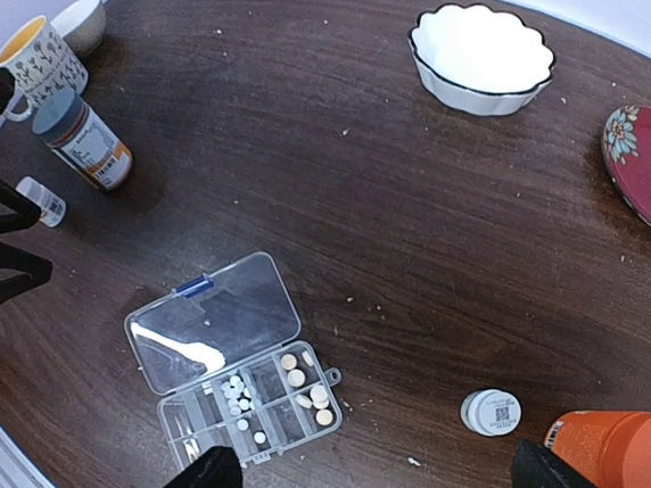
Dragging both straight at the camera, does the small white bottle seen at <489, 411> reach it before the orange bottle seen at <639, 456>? no
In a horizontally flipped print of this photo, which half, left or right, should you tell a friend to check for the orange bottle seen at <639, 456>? left
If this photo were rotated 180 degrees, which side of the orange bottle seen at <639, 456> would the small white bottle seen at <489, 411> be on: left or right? right
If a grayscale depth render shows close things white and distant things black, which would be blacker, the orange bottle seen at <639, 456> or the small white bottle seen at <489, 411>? the small white bottle
